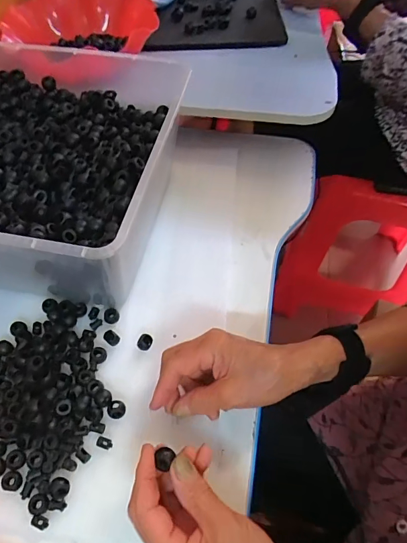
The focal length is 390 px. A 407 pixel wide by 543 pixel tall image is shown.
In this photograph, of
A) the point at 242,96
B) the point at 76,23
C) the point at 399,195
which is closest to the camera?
the point at 242,96

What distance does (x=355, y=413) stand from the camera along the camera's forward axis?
0.479 metres

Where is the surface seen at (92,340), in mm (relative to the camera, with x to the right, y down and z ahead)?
(-121, 76, 411)

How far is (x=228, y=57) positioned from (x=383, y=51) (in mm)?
245

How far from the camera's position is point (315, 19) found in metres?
0.733

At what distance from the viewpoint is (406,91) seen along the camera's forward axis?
0.679m

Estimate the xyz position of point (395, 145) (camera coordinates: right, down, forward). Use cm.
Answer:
(34.3, -22.4, 75.1)

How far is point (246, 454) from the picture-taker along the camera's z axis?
37.0 centimetres

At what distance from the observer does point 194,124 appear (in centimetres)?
64.7

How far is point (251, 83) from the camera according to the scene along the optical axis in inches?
23.64

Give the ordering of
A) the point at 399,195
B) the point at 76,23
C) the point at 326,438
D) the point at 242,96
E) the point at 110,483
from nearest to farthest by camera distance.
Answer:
the point at 110,483, the point at 326,438, the point at 242,96, the point at 76,23, the point at 399,195

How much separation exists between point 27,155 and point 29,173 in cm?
2.9

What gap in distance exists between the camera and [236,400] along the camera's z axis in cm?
32.8

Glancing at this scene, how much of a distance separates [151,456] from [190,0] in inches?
31.23

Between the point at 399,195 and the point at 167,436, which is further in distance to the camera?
the point at 399,195

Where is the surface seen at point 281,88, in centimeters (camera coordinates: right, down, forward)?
(10.9, -25.9, 58.9)

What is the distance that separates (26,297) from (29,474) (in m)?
0.194

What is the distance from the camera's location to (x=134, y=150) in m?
0.432

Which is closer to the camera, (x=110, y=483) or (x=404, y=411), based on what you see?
(x=110, y=483)

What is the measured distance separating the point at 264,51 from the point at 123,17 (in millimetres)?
261

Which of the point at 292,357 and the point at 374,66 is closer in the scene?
the point at 292,357

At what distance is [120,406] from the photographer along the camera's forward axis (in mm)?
369

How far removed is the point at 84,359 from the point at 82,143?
0.251m
